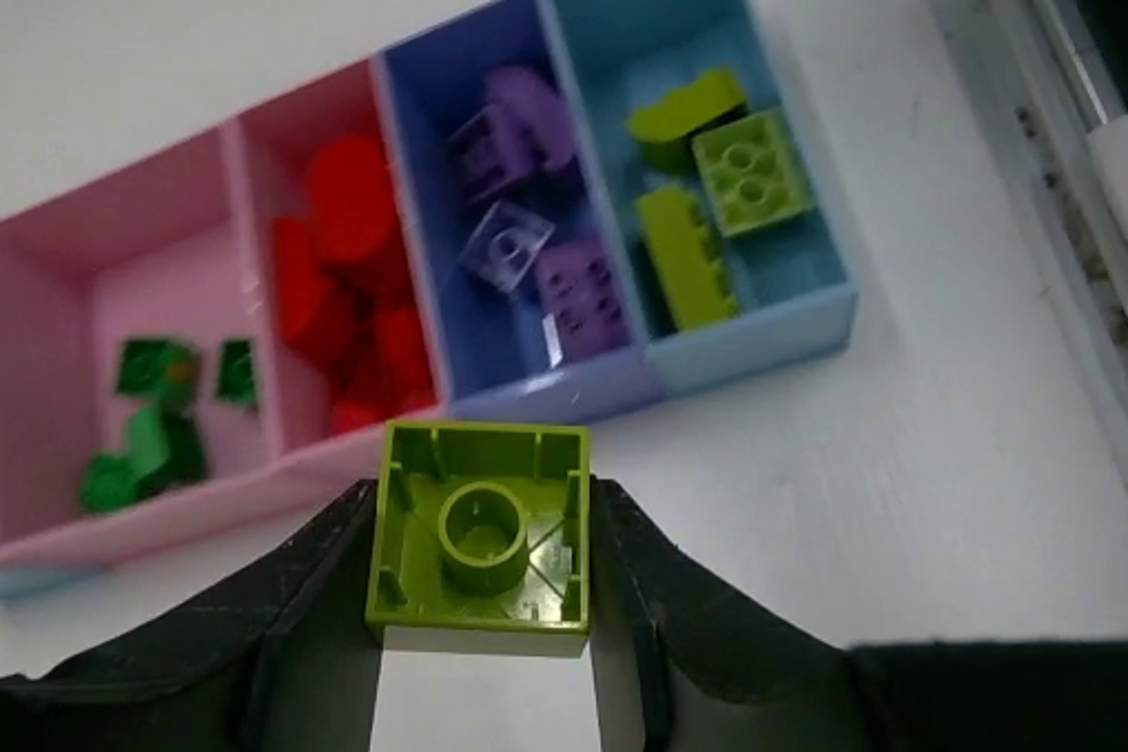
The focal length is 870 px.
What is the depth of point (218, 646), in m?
0.079
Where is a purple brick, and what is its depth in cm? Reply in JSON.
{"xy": [493, 151], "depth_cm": 37.4}
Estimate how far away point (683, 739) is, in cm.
6.0
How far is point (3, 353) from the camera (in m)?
0.414
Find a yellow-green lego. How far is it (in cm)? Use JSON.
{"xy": [683, 251], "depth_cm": 34.7}
